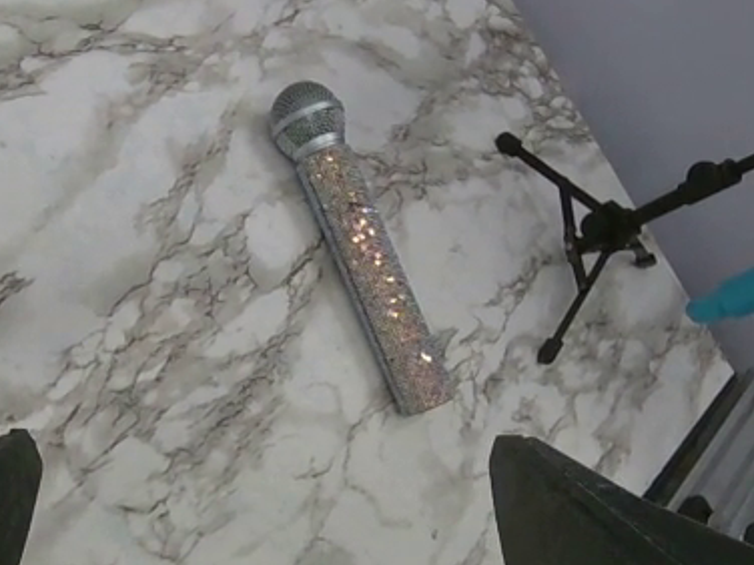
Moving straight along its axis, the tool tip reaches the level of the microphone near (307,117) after 14.3 inches.
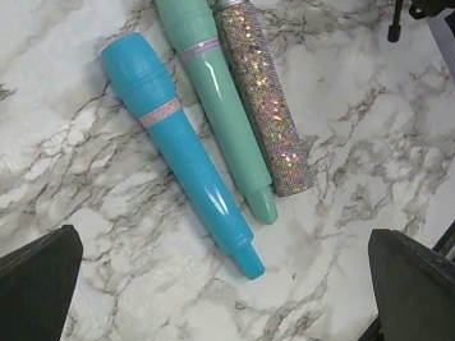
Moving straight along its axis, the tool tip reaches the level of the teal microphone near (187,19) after 11.7 inches.
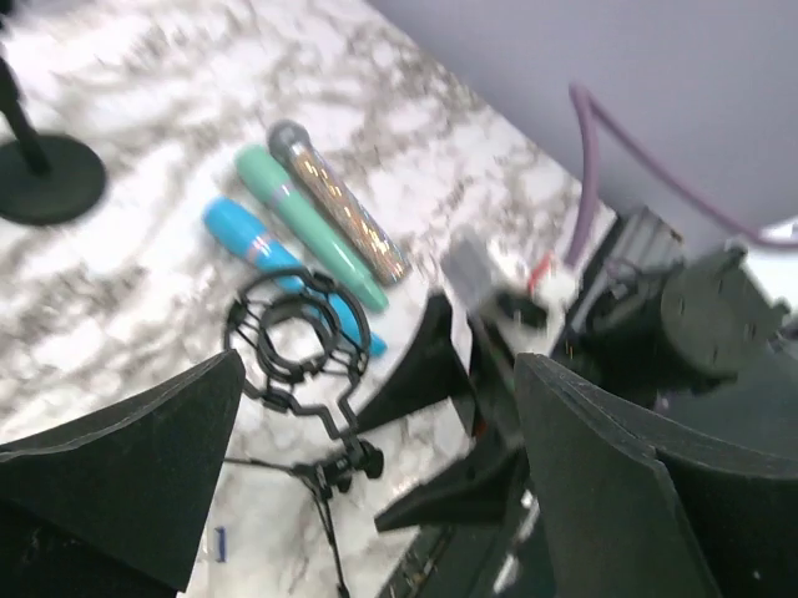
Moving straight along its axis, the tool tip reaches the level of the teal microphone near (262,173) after 14.7 inches.
